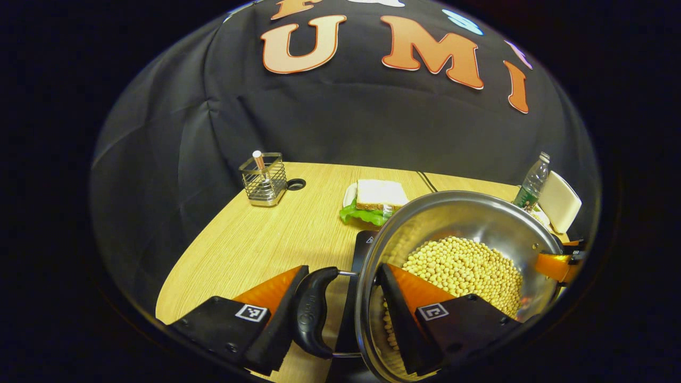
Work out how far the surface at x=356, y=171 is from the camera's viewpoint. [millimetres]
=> 512
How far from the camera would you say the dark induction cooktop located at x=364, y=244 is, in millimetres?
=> 205
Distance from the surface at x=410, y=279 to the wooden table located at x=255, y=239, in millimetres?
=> 250
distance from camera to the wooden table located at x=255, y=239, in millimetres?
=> 255
